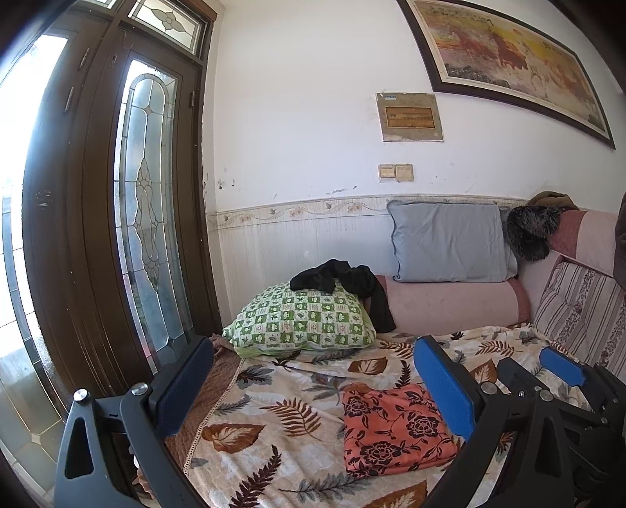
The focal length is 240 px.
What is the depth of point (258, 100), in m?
1.11
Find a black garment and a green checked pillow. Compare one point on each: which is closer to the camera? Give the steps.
Black garment: at (357, 281), depth ≈ 94.7 cm
Green checked pillow: at (283, 320), depth ≈ 80.0 cm
Depths: 80.0 < 94.7
Closer to the camera: green checked pillow
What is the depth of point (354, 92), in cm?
99.1
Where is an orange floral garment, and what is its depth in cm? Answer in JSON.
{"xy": [396, 429], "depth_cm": 41.3}
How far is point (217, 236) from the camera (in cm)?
133.5
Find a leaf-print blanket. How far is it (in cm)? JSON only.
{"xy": [268, 447], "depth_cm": 42.1}
